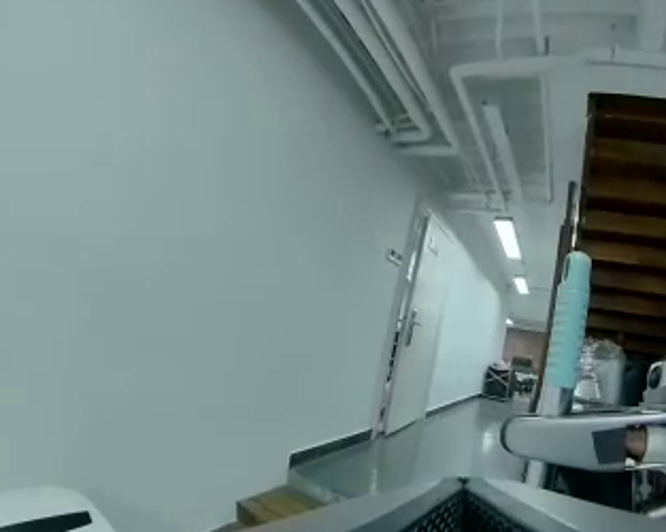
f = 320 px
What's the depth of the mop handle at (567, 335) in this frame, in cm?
about 16.3 cm
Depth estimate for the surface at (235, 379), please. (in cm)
about 144.3 cm
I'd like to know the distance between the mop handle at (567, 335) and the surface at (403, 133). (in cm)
about 221.2 cm
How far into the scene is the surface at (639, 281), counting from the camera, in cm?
about 172.1 cm
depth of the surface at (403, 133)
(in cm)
about 213.8 cm
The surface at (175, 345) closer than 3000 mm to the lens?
yes
